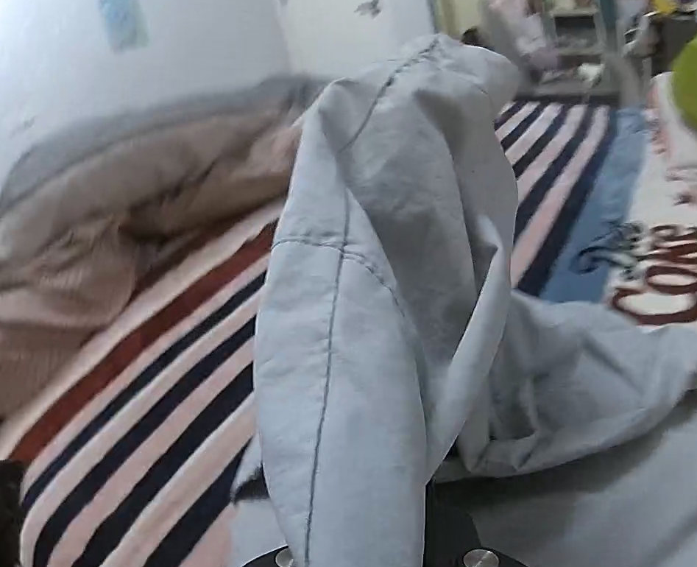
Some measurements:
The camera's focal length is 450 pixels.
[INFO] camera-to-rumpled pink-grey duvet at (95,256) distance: 618 millimeters
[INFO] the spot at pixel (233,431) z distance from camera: 381 millimeters
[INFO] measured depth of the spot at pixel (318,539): 72 millimeters
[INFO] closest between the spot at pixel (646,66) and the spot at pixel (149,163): the spot at pixel (149,163)
